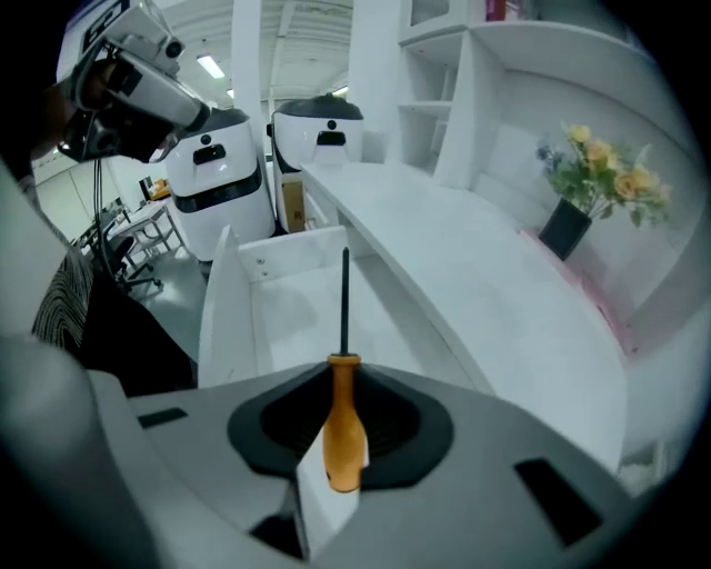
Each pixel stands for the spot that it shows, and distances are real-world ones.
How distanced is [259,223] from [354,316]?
2.920ft

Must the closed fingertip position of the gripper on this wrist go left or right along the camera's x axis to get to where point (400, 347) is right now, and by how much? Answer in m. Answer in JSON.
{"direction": "right", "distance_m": 0.088}

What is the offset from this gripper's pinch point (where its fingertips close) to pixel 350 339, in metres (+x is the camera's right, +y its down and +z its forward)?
(0.008, 0.034, 0.150)

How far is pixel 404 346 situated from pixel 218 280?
0.281m

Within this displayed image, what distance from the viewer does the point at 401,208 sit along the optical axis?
29.8cm

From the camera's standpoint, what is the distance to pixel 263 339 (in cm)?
23.8

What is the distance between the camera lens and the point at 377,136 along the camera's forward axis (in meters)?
0.925

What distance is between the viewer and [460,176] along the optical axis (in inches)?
18.16

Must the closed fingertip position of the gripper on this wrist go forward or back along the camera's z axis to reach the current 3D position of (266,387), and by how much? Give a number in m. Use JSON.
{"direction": "back", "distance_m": 0.036}

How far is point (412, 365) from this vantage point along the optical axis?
0.767 feet

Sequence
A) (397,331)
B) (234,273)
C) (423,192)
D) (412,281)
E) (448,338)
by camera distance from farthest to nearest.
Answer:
(423,192) → (397,331) → (234,273) → (412,281) → (448,338)

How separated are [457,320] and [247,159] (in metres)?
1.042

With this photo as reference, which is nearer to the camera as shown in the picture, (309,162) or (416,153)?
(416,153)

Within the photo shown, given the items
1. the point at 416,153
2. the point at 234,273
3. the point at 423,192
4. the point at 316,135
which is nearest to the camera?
the point at 234,273

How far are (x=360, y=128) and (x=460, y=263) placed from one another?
1.082m

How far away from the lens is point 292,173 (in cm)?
71.4

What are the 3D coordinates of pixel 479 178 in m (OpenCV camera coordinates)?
(0.495, -0.404, 0.485)

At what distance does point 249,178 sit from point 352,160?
620 mm

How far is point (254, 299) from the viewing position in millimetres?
282

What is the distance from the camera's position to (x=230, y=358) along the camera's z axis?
153mm

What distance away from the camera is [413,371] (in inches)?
8.95

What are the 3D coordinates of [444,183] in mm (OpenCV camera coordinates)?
(316, -332, 466)

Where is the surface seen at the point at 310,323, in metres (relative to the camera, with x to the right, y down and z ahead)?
(-0.063, 0.065, 0.264)

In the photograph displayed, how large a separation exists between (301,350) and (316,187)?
0.410m

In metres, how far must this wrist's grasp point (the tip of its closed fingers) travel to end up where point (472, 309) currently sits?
0.143

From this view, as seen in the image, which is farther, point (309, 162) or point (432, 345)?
point (309, 162)

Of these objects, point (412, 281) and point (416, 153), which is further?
point (416, 153)
